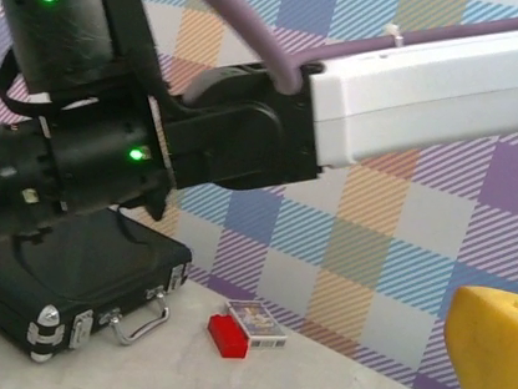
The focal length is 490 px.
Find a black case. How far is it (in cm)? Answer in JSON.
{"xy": [100, 266], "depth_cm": 62.8}
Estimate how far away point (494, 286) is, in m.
0.66
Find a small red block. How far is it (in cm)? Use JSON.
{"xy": [230, 340], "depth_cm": 62.0}
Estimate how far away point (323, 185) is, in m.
0.77
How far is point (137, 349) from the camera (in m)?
0.59
